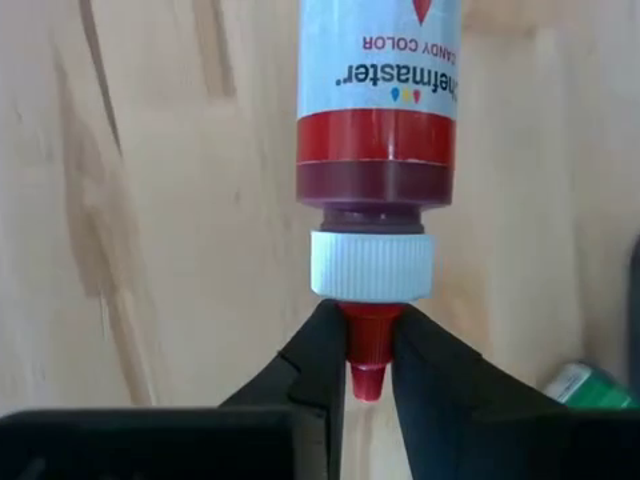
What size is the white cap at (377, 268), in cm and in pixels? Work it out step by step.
Actual span ≈ 2.6 cm
Endpoints: (310, 266), (433, 270)
Span in the image = √((433 − 310)² + (270 − 266)²) = 123 px
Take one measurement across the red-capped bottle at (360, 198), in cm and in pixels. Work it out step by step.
Actual span ≈ 3.2 cm
Endpoints: (297, 197), (449, 201)
Span in the image = √((449 − 297)² + (201 − 197)²) = 152 px
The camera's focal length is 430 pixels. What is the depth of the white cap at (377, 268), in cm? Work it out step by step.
Distance = focal length × actual span ÷ span in the image = 430 × 2.6 ÷ 123 = 9.1 cm
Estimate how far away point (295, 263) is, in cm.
16.7
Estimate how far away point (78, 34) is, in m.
0.146
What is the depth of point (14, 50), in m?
0.144
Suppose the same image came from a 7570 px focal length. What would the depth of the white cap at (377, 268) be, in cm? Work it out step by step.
Distance = focal length × actual span ÷ span in the image = 7570 × 2.6 ÷ 123 = 160.0 cm
